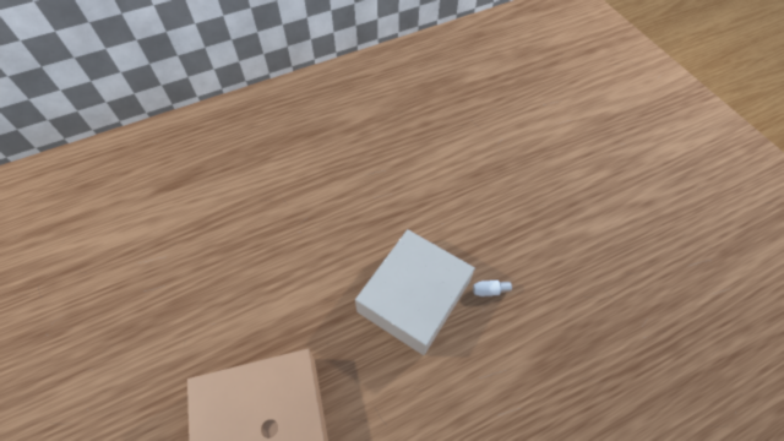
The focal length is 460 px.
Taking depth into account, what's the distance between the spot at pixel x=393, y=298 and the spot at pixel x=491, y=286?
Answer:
108 mm.
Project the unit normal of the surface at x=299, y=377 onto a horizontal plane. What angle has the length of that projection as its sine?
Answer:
0°.
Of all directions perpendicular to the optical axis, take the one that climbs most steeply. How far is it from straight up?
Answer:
59°.
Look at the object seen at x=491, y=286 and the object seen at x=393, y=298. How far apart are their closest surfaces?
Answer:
5 mm.
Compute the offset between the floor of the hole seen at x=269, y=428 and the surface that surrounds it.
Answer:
6 mm.
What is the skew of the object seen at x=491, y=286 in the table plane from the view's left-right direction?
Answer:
5°.
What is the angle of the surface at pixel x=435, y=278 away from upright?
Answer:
90°.
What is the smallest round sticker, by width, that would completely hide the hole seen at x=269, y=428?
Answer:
15 mm.
